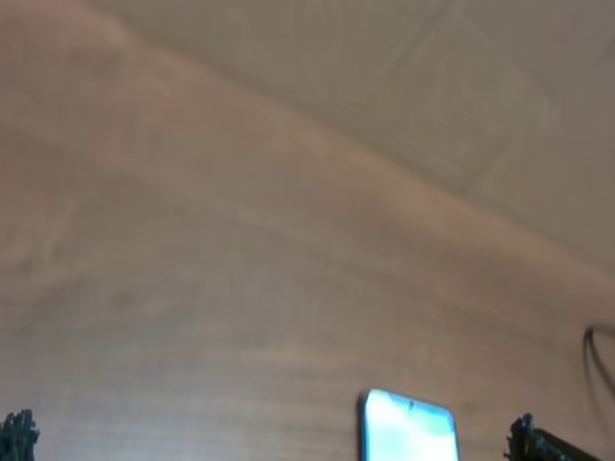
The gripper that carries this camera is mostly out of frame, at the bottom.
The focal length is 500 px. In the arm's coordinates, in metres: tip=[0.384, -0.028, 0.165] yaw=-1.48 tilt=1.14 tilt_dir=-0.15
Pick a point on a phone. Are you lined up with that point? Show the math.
Phone: at (409, 451)
Spot straight below the gripper: below the picture
Gap right in the picture ≈ 0.183 m
Gap up in the picture ≈ 0.068 m
Picture right, in the arm's axes = (cos(yaw), sin(yaw)) = (cos(-1.48), sin(-1.48)) = (0.091, -0.996)
Picture up, in the arm's axes = (-sin(yaw), cos(yaw)) = (0.996, 0.091)
Move = gap right × picture right + gap up × picture up = 0.183 × (0.091, -0.996) + 0.068 × (0.996, 0.091) = (0.084, -0.176) m
Goal = tip + move = (0.384, -0.028) + (0.084, -0.176) = (0.468, -0.204) m
Distance to move = √(0.084² + (-0.176)²) = 0.195 m
Lined up (within 0.02 m)? 0.195 ≥ 0.02, so no
